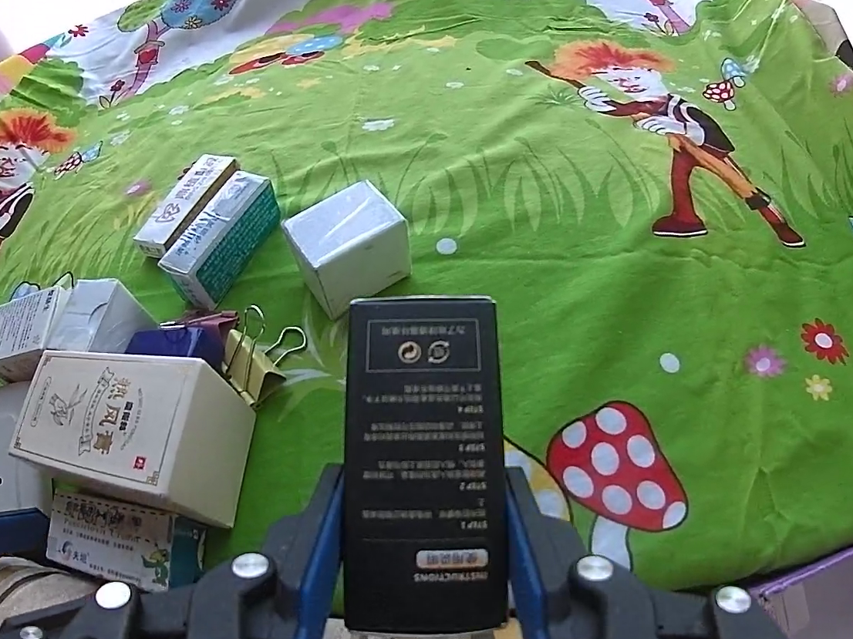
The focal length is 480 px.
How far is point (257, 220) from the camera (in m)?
0.23
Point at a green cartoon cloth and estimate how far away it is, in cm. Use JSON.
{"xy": [573, 260], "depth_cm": 22.5}
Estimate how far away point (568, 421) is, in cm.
18.4
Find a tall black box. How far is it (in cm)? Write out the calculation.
Location: (423, 460)
Edge pixels: (343, 466), (503, 464)
Span in the image = √((503 - 343)² + (466 - 464)²) = 160 px
Physical span ≈ 3.7 cm
Depth = focal length × physical span / span in the image = 480 × 3.7 / 160 = 11.1 cm
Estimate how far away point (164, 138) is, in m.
0.32
